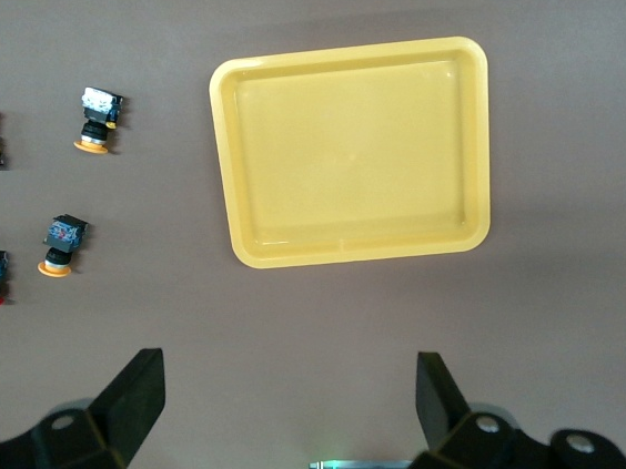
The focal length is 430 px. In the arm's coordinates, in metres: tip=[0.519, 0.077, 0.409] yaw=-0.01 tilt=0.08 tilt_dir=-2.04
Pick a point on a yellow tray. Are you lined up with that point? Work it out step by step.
Yellow tray: pixel (355, 54)
Spot straight below the gripper: (323, 191)
Offset right in the picture ≈ 0.040 m
Offset up in the picture ≈ 0.168 m
Picture right, in the arm's axes = (cos(yaw), sin(yaw)) = (cos(-0.01), sin(-0.01)) = (1.000, -0.010)
Picture up, in the arm's axes = (-sin(yaw), cos(yaw)) = (0.010, 1.000)
Move = offset right * picture right + offset up * picture up = 0.040 * (1.000, -0.010) + 0.168 * (0.010, 1.000) = (0.042, 0.168) m
Target = tip + move = (0.519, 0.077) + (0.042, 0.168) = (0.561, 0.245) m
Distance to move = sqrt(0.042^2 + 0.168^2) = 0.173 m
Lined up (within 0.02 m)? 0.173 >= 0.02, so no
